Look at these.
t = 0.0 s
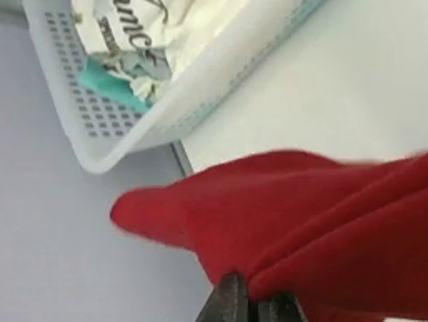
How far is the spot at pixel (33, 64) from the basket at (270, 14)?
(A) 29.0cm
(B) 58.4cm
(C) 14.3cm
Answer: A
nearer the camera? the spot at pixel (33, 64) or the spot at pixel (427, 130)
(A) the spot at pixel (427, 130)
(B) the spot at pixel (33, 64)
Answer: A
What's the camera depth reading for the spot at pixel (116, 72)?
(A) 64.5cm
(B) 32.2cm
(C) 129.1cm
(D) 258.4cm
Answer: A
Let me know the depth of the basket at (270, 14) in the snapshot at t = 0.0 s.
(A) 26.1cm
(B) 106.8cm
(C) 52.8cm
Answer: C
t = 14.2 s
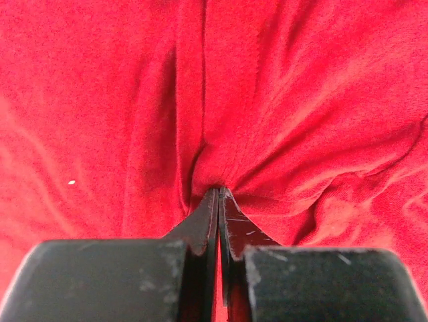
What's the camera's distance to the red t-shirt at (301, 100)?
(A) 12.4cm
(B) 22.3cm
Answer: A
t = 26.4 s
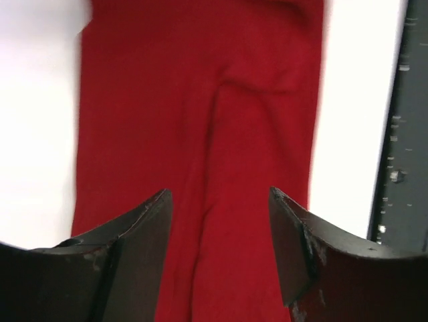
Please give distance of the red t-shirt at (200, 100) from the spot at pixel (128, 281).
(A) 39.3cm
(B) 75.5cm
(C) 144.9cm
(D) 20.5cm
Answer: D
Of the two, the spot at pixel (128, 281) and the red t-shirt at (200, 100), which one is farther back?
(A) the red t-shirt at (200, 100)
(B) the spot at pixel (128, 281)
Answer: A
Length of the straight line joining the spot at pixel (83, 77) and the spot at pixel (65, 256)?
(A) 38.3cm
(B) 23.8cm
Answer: B
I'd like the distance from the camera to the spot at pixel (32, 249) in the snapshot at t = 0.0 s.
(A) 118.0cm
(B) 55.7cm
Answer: B
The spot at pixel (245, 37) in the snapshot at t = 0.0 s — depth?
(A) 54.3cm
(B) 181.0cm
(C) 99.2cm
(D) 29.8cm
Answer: A
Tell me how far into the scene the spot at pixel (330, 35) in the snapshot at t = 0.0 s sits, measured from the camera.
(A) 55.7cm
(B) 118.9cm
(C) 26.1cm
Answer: A
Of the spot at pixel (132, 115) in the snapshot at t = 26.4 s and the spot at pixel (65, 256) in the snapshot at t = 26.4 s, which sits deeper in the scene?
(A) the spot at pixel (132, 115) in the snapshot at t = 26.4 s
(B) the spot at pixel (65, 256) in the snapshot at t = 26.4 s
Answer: A
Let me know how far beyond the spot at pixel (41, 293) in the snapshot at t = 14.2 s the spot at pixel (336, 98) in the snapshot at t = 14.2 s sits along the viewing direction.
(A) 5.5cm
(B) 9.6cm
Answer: B
